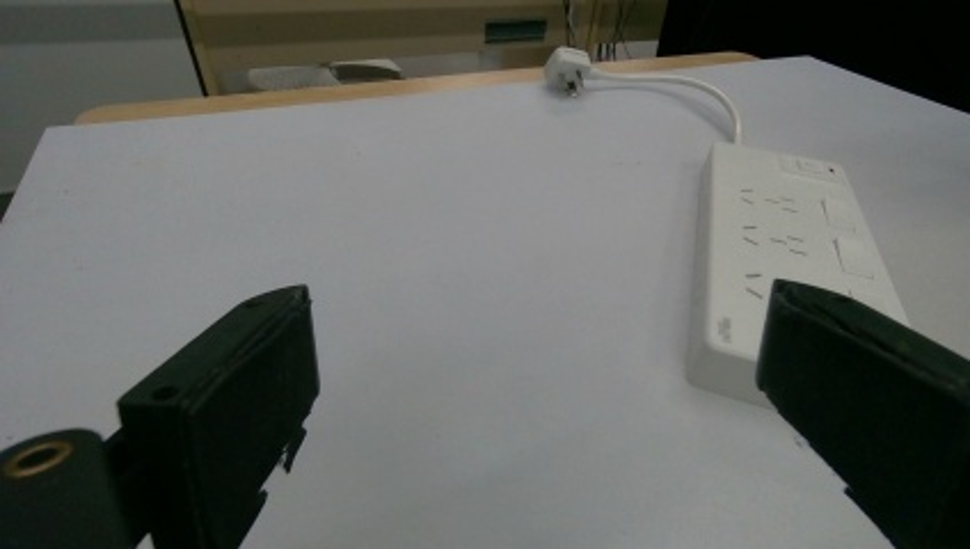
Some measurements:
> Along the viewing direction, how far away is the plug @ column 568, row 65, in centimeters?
44.5
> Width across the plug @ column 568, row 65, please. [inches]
1.4
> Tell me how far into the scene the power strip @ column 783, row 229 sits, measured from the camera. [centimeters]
26.6
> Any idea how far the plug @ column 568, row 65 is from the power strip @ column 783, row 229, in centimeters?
25.8
